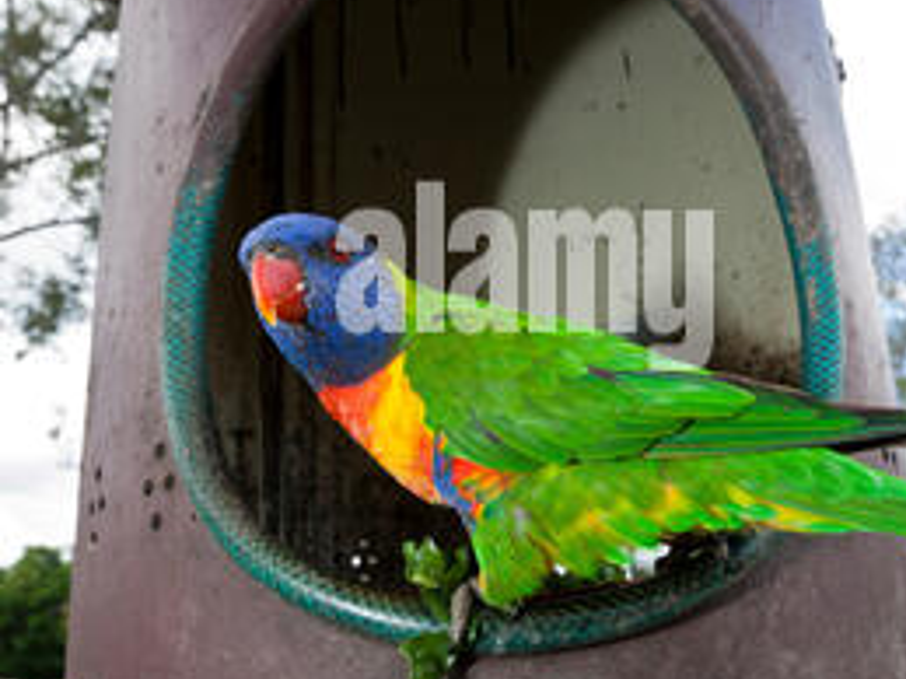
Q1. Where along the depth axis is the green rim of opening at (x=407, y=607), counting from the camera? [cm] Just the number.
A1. 36.9

